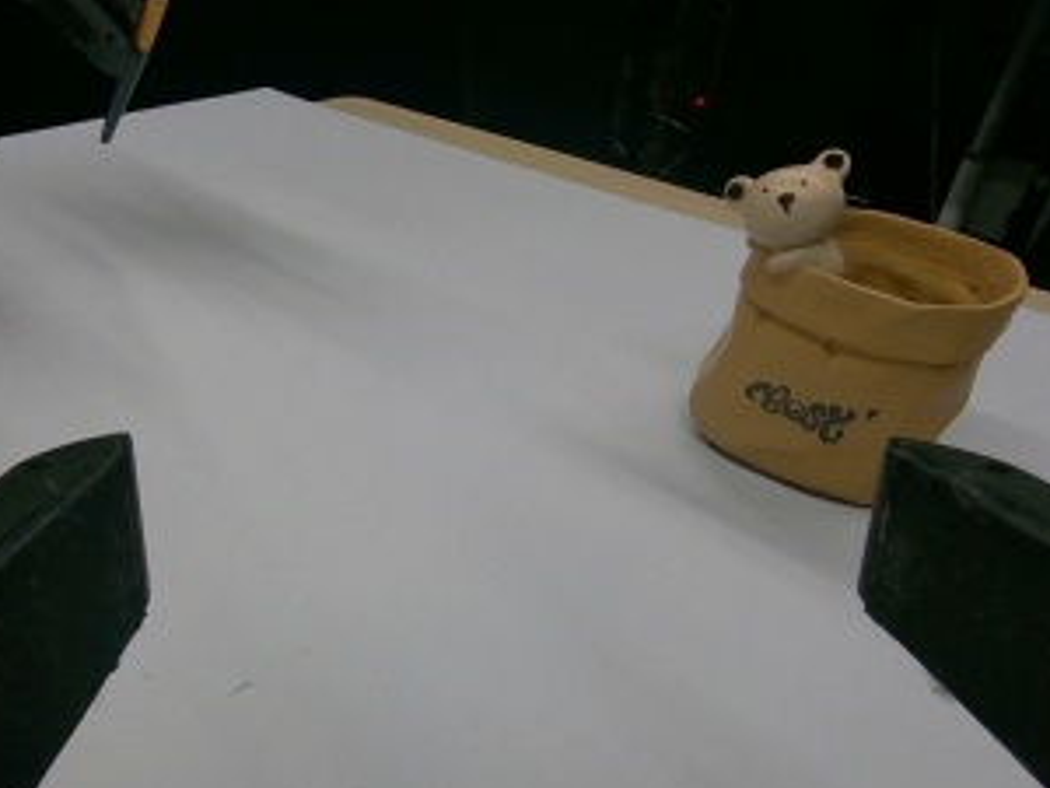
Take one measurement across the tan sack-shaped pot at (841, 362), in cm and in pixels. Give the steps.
Physical size: about 9.8 cm
Edge pixels: (795, 485), (909, 221)
Size in the image = sqrt((909 - 795)^2 + (485 - 221)^2) = 288 px
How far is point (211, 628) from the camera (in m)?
0.211
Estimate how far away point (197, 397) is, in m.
0.302
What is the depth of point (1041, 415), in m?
0.295
